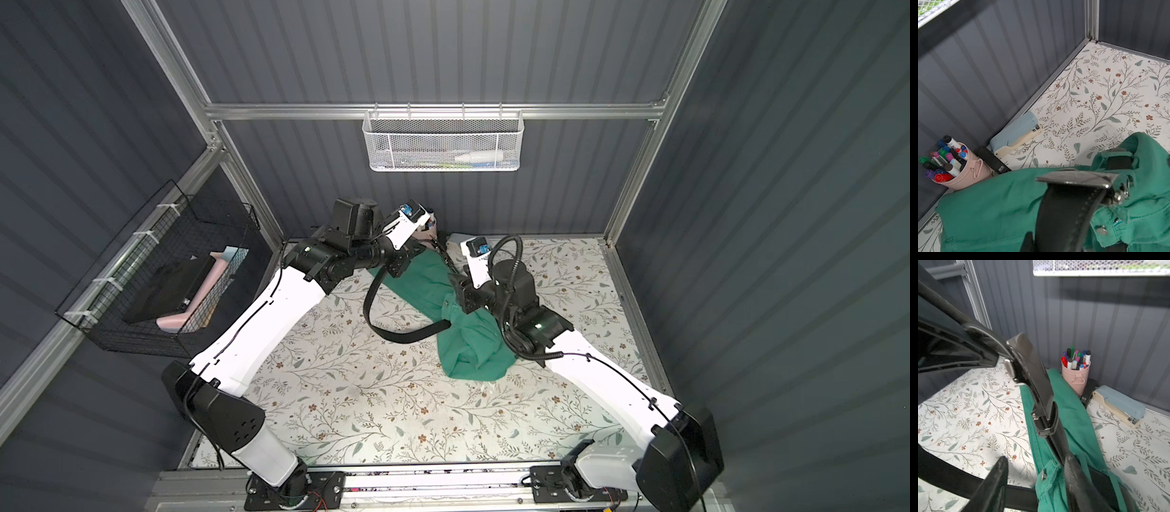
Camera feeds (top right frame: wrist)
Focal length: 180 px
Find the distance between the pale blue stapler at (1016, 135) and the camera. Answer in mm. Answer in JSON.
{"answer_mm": 495}

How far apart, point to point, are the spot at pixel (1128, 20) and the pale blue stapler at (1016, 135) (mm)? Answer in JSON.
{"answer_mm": 538}

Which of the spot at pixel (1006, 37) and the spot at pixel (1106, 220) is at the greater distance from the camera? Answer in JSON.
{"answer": "spot at pixel (1006, 37)"}

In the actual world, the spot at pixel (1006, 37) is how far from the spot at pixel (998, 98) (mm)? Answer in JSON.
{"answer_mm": 153}

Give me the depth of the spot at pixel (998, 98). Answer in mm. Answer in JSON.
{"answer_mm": 540}

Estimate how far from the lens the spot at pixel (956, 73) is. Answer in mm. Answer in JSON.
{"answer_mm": 422}

